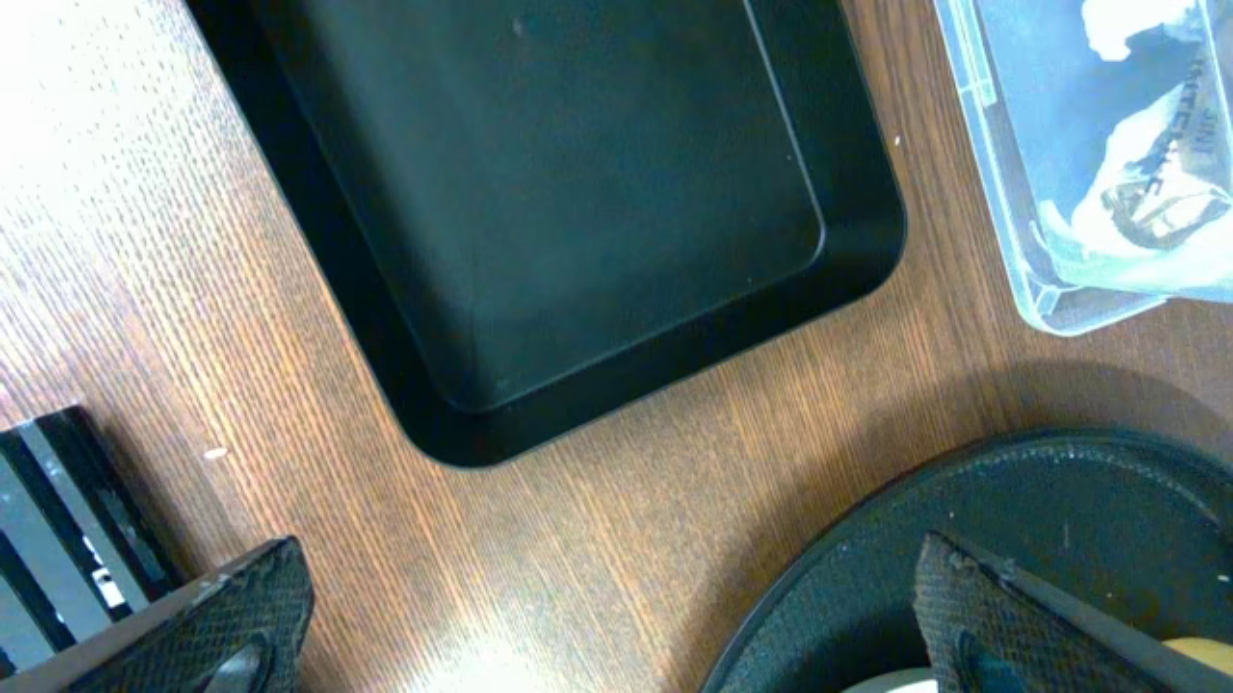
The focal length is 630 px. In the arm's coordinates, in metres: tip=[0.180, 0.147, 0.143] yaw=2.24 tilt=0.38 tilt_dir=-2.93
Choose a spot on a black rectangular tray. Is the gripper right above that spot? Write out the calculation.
Black rectangular tray: pixel (577, 193)
Where the gripper would land: (551, 392)
Gap right in the picture ≈ 0.011 m
Gap up in the picture ≈ 0.075 m
Picture right, in the arm's axes = (cos(yaw), sin(yaw)) = (cos(2.24), sin(2.24)) = (-0.620, 0.784)
Picture up, in the arm's axes = (-sin(yaw), cos(yaw)) = (-0.784, -0.620)
Move = gap right · picture right + gap up · picture up = 0.011 · (-0.620, 0.784) + 0.075 · (-0.784, -0.620) = (-0.066, -0.038) m
Goal = tip + move = (0.180, 0.147) + (-0.066, -0.038) = (0.114, 0.109) m
Length of the move = √((-0.066)² + (-0.038)²) = 0.076 m
Lined up (within 0.02 m)? 0.076 ≥ 0.02, so no
